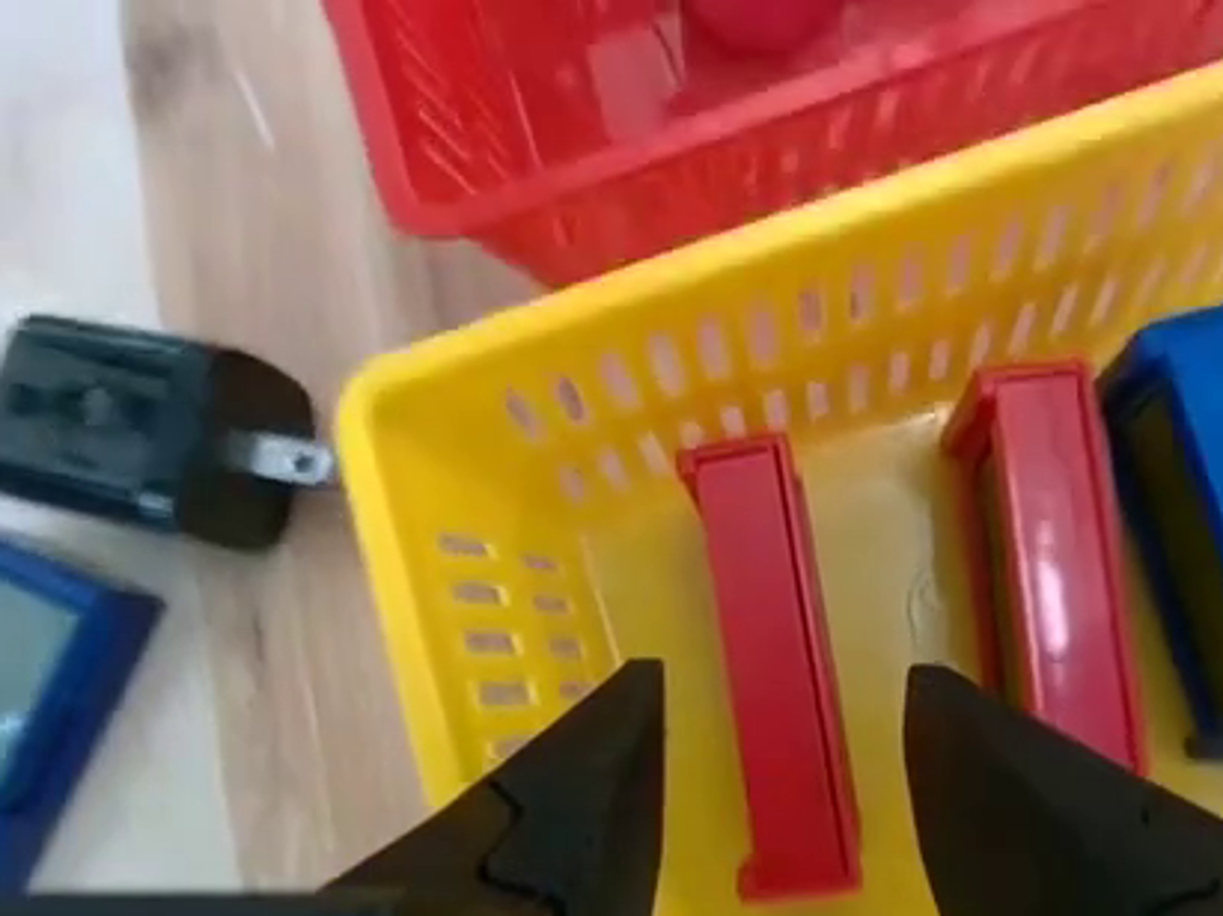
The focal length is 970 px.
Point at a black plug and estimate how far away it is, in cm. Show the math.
Position in the image: (135, 429)
Edge pixels: (137, 524), (183, 336)
Apparent span = sqrt((183 - 137)**2 + (524 - 336)**2) = 194 px
Physical span ~ 3.0 cm
Depth = focal length * physical span / apparent span = 970 * 3.0 / 194 = 15.0 cm
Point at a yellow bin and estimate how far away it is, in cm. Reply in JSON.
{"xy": [459, 507], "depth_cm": 13.2}
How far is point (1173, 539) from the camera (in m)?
0.142
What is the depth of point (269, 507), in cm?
16.7
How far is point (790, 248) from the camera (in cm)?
11.7
